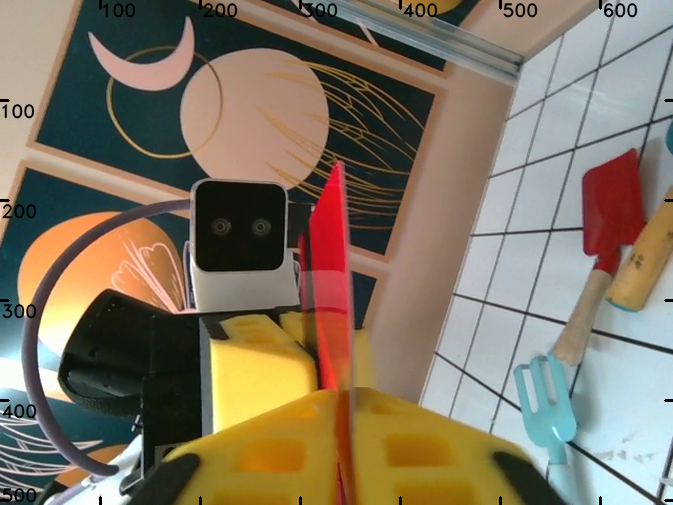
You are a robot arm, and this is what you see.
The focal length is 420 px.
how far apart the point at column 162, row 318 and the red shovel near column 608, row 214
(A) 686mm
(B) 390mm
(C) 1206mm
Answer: (B)
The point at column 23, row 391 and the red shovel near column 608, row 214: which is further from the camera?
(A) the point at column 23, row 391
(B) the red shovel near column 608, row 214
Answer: (A)
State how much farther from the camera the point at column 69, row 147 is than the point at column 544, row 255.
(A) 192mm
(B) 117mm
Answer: (A)
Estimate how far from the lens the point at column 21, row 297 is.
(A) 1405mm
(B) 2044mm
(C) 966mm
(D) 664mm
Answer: (D)
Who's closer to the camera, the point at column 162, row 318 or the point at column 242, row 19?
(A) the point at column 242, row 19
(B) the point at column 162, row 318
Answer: (B)
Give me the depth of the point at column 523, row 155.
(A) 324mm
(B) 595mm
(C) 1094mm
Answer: (B)
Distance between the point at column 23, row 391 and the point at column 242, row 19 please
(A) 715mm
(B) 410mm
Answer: (A)
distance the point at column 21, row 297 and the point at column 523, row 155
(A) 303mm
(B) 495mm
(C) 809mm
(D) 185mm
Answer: (C)
